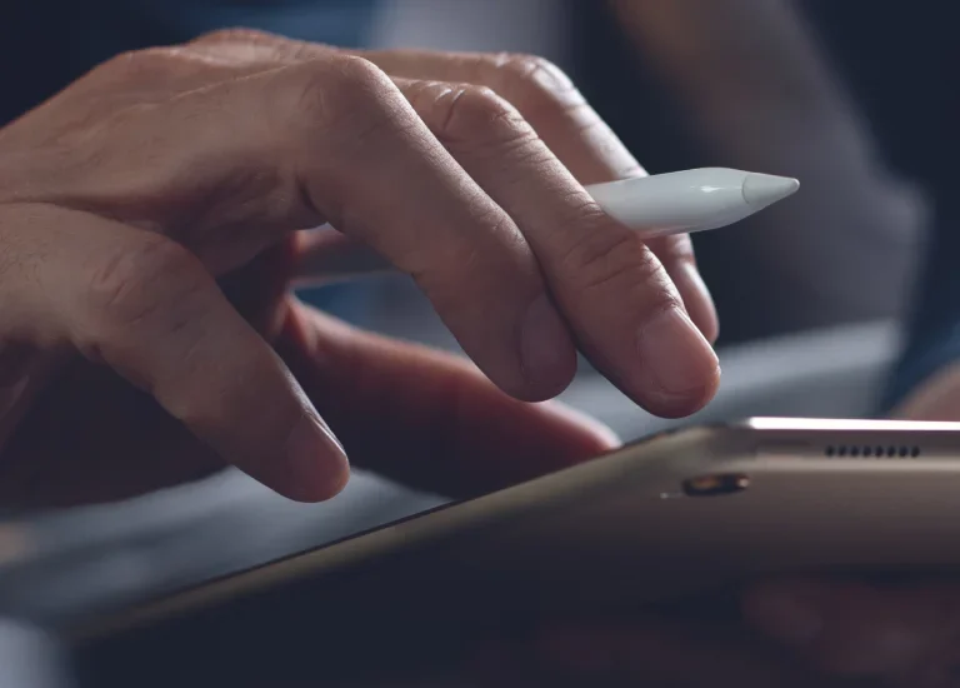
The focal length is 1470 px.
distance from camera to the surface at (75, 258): 27.5 centimeters
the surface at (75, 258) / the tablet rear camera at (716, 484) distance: 13.0 centimeters
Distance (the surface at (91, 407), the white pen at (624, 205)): 14.2 centimeters
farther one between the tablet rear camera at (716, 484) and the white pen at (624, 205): the white pen
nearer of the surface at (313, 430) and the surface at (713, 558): the surface at (713, 558)
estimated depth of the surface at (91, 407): 34.0 centimeters
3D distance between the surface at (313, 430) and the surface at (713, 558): 8.1 centimeters
